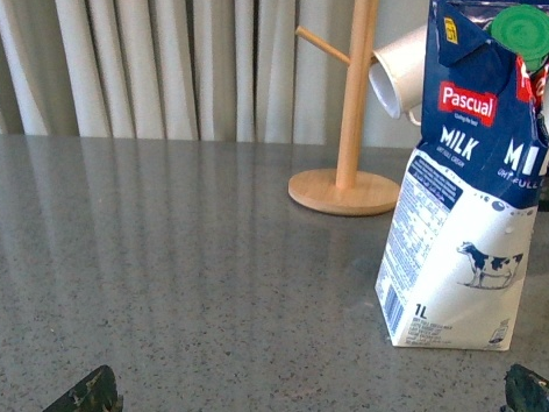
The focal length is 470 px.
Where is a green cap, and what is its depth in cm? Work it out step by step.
Pixel: (522, 32)
Opposite edges: (502, 10), (548, 53)
Apparent size = sqrt((548 - 502)**2 + (53 - 10)**2) = 63 px
Real size ~ 3.0 cm
Depth = focal length * real size / apparent size = 470 * 3.0 / 63 = 22.4 cm
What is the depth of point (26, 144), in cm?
67.7
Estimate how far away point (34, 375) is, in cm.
25.7
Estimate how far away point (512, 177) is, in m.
0.212
